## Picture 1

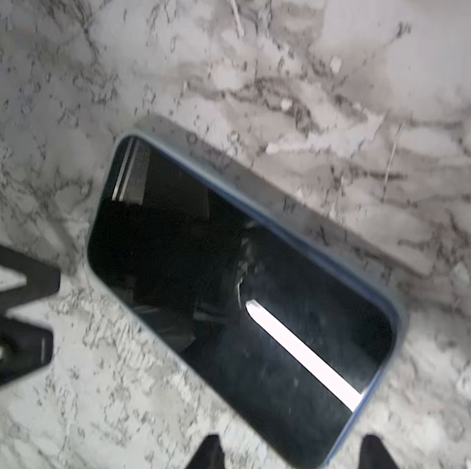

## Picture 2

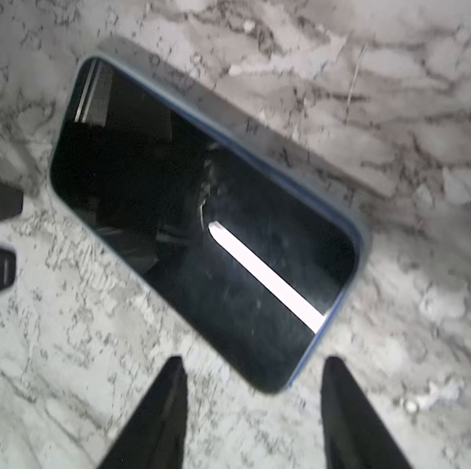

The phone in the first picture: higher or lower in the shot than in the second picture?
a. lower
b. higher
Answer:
a
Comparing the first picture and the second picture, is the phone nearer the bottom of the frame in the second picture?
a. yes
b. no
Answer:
b
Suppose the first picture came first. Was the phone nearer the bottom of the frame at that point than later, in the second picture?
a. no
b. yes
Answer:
b
